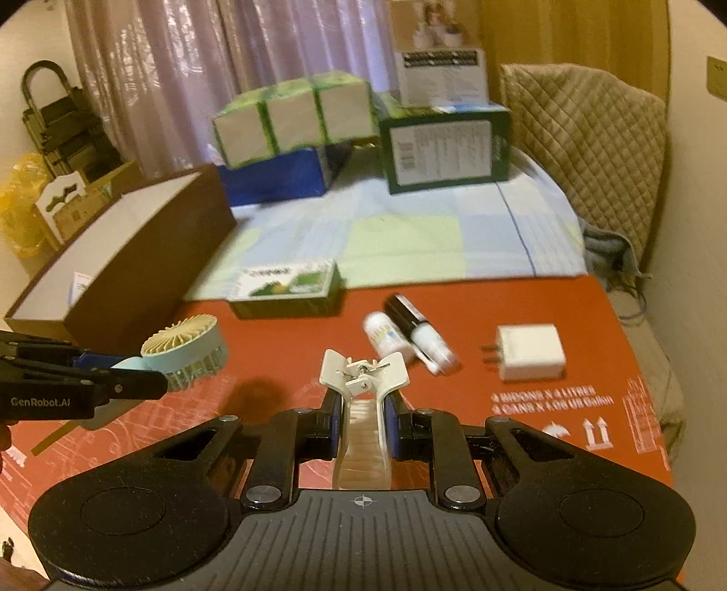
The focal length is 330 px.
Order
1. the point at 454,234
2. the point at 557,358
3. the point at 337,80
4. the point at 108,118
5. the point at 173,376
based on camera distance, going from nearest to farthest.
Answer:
1. the point at 173,376
2. the point at 557,358
3. the point at 454,234
4. the point at 337,80
5. the point at 108,118

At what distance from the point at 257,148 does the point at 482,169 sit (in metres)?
0.355

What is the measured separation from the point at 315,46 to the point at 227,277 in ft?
4.247

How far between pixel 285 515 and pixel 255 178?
0.575m

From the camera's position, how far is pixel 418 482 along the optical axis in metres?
0.189

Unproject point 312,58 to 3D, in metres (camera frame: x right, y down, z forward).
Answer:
(-0.214, -1.113, 1.160)

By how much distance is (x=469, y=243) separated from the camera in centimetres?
38.8

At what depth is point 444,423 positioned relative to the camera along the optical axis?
86 mm

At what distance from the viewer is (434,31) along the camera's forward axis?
345mm

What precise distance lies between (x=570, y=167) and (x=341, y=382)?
708mm

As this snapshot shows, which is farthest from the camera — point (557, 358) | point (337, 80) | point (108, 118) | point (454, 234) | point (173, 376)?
point (108, 118)

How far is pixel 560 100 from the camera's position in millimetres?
489

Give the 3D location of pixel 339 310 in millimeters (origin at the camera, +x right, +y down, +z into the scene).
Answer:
(-23, -5, 350)

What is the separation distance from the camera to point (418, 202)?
0.476m

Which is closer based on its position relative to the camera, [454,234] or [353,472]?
[353,472]

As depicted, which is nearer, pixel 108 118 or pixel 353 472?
pixel 353 472

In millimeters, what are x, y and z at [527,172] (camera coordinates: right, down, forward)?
(277, -238, 484)

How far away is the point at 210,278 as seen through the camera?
434 mm

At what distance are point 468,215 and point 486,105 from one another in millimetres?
187

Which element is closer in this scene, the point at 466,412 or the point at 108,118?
the point at 466,412

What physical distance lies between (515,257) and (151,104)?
189.2cm

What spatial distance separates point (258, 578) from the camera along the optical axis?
0.036 meters

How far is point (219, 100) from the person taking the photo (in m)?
1.306
